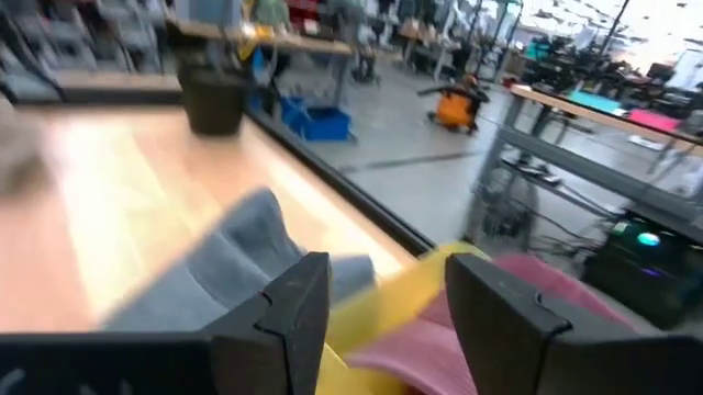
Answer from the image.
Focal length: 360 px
<question>Quick one: depth of point [207, 114]? Tell me briefly.</question>
<answer>Looks like 538 mm.</answer>
<question>Which has the larger distance to the camera, point [112, 330] or point [54, 203]? Tell me briefly.</question>
<answer>That's point [54, 203].</answer>
<question>Point [22, 173] is further than point [473, 272] by how much? Tell me briefly.</question>
<answer>Around 296 mm deeper.</answer>
<question>Estimate how far from the lens point [100, 200] is. Tell me briefly.</question>
<answer>374 mm from the camera.</answer>
<question>Tell me if point [177, 274] is beyond 510 mm from the camera.</question>
<answer>no</answer>
